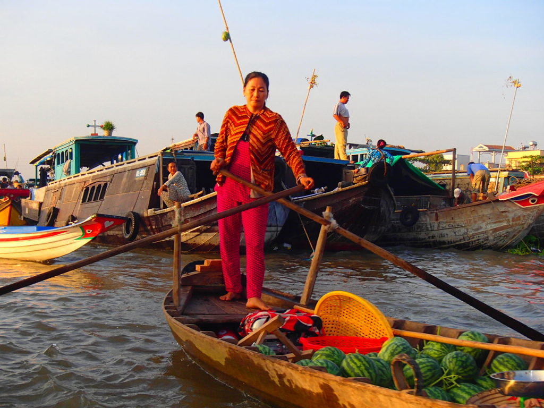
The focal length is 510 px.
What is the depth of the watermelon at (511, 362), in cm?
250.8
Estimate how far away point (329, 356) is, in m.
2.588
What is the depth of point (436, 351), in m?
2.725
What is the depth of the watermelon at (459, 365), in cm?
248.4
